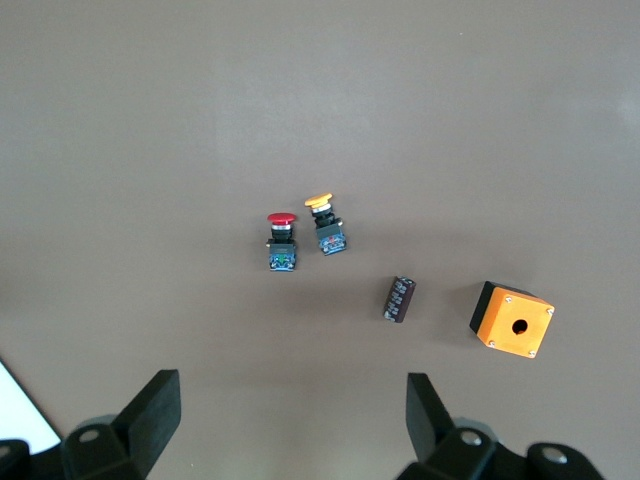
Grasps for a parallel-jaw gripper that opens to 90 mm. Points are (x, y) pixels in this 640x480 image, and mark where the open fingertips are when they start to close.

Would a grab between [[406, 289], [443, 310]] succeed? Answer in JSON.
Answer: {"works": false, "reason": "finger_hits_object"}

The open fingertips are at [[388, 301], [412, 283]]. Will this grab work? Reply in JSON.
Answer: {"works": false, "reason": "too_narrow"}

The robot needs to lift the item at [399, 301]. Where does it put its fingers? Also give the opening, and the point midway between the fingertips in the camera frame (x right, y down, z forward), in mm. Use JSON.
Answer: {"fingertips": [[382, 292], [413, 301]], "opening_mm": 48, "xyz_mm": [110, 81, 563]}

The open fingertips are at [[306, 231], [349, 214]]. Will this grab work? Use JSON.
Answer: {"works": true}

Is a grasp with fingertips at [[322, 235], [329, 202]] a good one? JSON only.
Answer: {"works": false, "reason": "too_narrow"}

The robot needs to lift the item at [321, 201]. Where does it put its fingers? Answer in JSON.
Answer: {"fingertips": [[308, 229], [347, 216]]}

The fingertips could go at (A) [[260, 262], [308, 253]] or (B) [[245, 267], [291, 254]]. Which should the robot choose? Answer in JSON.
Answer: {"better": "A", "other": "finger_hits_object"}

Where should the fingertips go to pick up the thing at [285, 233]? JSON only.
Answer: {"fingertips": [[262, 240], [302, 240]]}

